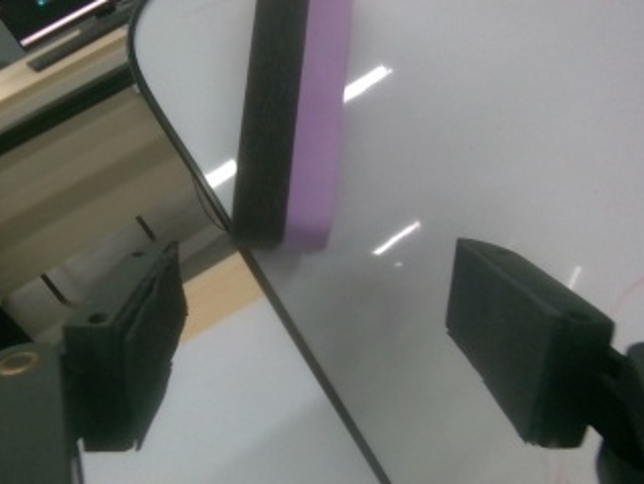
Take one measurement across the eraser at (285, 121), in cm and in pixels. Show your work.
Real size ≈ 2.9 cm
Edge pixels: (243, 117), (338, 127)
Size in pixels = √((338 - 243)² + (127 - 117)²) = 96 px
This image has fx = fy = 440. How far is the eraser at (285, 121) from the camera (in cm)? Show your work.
Distance from the camera = focal length × real size / size in pixels = 440 × 2.9 / 96 = 13.3 cm
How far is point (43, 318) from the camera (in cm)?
173.0
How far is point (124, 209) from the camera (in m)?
1.41
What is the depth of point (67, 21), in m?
1.46
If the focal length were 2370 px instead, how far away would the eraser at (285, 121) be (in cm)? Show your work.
Distance from the camera = focal length × real size / size in pixels = 2370 × 2.9 / 96 = 71.6 cm
